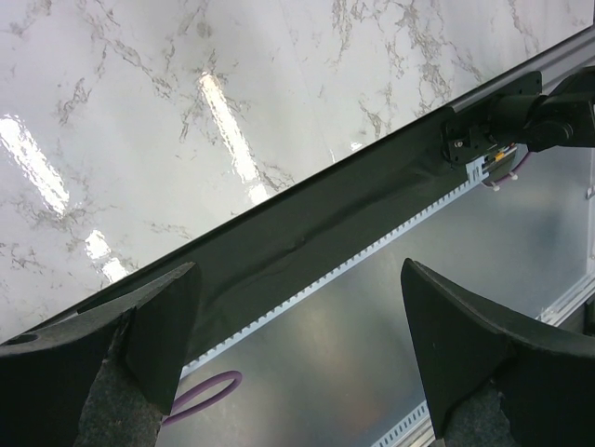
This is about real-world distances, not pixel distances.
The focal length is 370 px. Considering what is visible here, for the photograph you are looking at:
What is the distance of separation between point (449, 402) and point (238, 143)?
30.5 cm

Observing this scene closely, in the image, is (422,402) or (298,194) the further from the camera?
(422,402)

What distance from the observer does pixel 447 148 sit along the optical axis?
48.0 cm

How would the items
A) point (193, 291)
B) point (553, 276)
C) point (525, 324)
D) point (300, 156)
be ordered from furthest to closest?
point (553, 276), point (300, 156), point (193, 291), point (525, 324)

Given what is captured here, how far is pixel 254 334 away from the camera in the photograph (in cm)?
42.7

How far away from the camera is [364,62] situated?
0.397 metres

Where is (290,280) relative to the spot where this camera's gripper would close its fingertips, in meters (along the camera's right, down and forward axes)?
(-0.013, 0.046, 0.278)

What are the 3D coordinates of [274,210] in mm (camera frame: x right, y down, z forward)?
(-30, -15, 392)

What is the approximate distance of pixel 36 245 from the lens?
30.0 cm

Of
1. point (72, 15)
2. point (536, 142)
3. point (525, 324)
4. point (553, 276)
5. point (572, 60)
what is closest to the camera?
point (525, 324)

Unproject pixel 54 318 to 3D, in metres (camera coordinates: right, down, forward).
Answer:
(-0.222, 0.083, 0.323)

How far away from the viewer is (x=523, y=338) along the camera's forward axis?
0.231 feet

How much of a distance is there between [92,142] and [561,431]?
33.8 cm

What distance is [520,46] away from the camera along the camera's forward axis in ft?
1.653

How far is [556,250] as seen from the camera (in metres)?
0.710

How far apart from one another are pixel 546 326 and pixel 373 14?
0.391 meters

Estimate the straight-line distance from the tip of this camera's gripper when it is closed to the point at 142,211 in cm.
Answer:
23.5

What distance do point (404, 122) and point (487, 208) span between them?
22.8 centimetres

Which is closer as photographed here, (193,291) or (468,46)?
(193,291)

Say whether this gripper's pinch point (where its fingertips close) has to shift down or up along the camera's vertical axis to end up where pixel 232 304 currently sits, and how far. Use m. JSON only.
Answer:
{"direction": "down", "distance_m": 0.069}

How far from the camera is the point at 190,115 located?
1.076 ft

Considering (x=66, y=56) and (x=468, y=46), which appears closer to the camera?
(x=66, y=56)

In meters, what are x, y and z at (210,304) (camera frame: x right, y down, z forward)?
(-0.098, 0.084, 0.387)

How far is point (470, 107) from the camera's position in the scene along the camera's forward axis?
1.567 ft

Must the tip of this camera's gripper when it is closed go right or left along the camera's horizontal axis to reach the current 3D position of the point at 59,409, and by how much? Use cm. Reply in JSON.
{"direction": "left", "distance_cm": 4.2}

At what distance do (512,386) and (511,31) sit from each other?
0.565 metres

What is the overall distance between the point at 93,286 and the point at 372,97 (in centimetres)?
34.7
